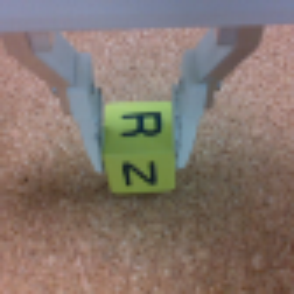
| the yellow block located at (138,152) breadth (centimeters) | 3.2 |
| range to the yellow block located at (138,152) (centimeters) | 17.5 |
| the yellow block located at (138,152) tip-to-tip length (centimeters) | 4.6 |
